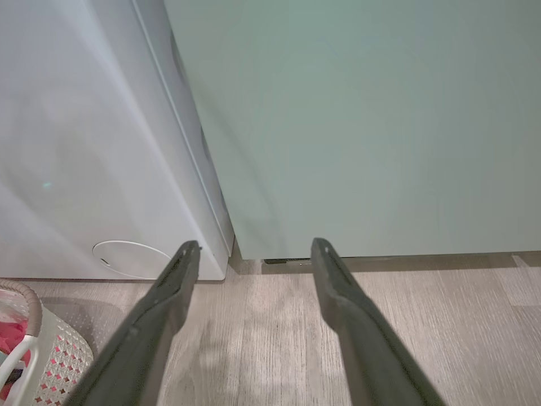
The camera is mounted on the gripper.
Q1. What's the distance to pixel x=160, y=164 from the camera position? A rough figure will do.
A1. approx. 9 inches

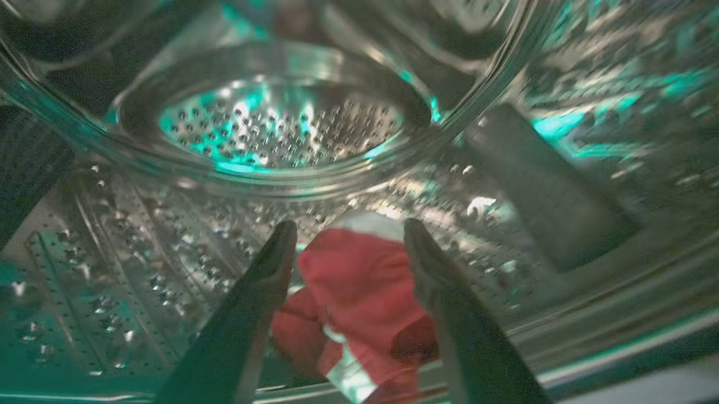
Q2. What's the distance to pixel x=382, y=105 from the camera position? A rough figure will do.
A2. approx. 13 inches

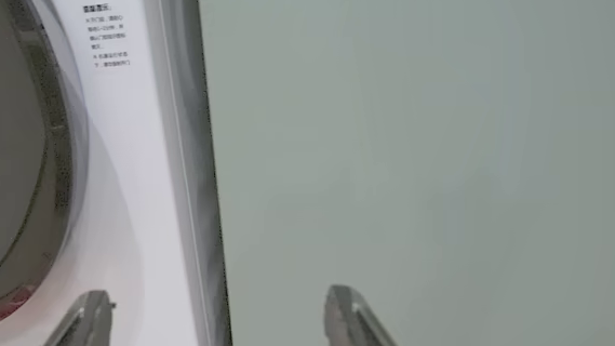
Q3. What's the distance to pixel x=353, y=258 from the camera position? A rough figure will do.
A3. approx. 21 inches

